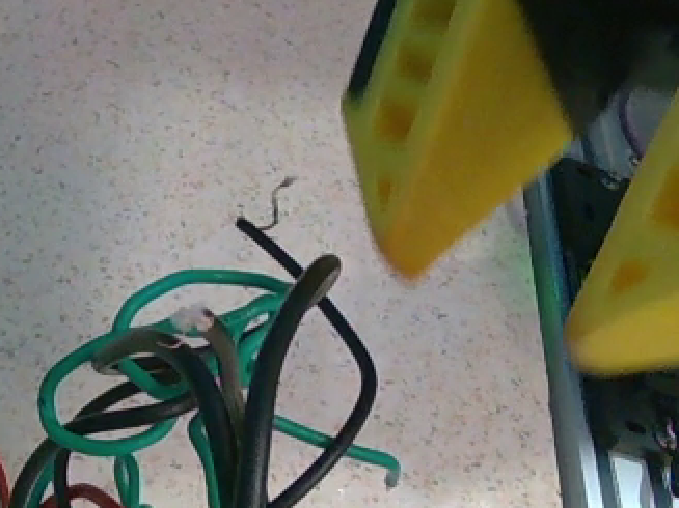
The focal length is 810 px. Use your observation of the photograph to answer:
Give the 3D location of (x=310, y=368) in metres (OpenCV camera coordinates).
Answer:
(-0.013, 0.051, 0.360)

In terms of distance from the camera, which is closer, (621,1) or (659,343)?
(659,343)

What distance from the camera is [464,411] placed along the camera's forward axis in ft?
1.248

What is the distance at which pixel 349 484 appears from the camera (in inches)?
13.04

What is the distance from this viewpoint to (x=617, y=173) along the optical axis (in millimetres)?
545

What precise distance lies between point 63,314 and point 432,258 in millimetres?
201

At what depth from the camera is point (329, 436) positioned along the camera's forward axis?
0.339 m

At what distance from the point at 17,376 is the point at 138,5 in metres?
0.256

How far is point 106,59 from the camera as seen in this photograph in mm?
430

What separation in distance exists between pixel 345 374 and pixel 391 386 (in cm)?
2.3

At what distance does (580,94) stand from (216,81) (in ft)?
0.961

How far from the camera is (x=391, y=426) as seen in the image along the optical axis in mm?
358

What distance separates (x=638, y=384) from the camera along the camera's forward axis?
16.48 inches

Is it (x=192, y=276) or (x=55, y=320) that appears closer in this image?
(x=55, y=320)

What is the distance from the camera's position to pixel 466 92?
16.6 cm

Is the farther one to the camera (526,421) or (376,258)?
(376,258)

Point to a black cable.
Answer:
[268, 411]

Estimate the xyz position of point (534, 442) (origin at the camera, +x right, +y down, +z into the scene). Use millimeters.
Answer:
(90, 89, 387)
